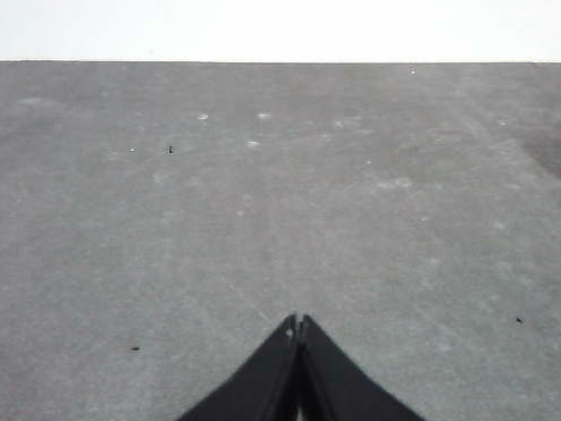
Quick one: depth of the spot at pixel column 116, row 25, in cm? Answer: approximately 66.9cm
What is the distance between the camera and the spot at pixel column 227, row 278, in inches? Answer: approximately 12.7in
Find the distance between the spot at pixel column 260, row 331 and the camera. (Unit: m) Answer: approximately 0.284m
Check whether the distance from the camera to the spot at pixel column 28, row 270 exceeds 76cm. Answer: no
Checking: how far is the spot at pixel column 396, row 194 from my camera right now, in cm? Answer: approximately 41.9cm
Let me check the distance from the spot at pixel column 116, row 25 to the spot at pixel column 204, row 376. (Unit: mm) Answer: approximately 545mm
